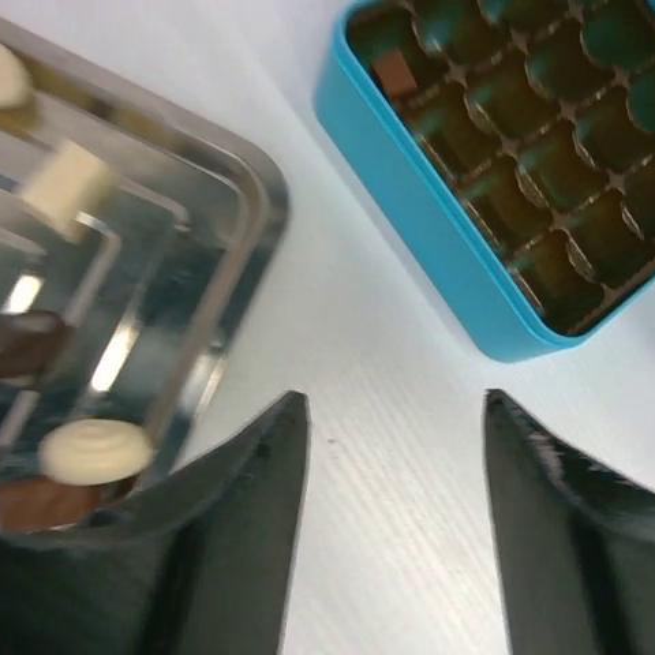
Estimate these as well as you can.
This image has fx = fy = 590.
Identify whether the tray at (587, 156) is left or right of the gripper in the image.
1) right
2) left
1
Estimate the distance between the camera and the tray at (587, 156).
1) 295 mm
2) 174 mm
1
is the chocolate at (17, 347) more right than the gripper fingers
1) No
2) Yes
1
